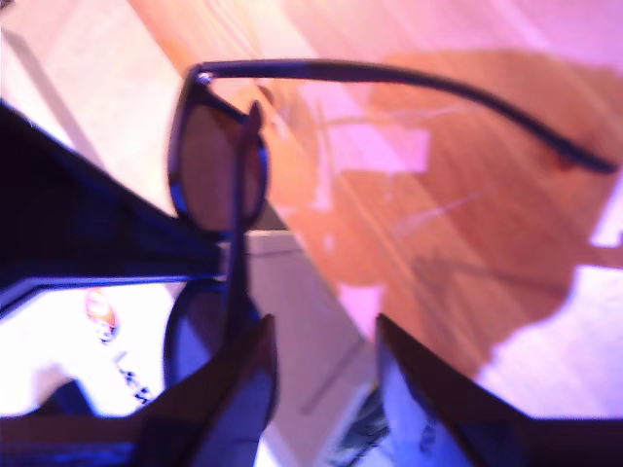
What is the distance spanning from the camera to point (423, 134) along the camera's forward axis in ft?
0.825

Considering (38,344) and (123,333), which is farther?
(38,344)

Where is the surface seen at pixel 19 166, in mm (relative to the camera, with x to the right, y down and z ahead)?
(-86, -20, 128)

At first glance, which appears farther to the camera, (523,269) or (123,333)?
(123,333)

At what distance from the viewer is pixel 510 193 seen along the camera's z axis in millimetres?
235

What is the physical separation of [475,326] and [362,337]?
6.9 centimetres

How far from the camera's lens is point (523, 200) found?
0.233m

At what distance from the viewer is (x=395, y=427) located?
0.108 m

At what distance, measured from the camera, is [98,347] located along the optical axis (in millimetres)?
397

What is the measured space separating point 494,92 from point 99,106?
30.1 centimetres

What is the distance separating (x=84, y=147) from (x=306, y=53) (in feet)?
0.712

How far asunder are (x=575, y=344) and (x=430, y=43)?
17.8 centimetres

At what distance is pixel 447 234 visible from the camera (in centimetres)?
25.1

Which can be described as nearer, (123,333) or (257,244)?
(257,244)

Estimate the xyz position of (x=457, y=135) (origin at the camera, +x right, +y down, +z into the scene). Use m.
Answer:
(0.077, -0.055, 0.244)

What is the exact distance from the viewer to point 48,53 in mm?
384

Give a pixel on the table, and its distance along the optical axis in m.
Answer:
[437, 195], 0.251 m

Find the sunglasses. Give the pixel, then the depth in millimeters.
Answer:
[214,160], 164 millimeters

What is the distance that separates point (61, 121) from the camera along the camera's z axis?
0.384 m
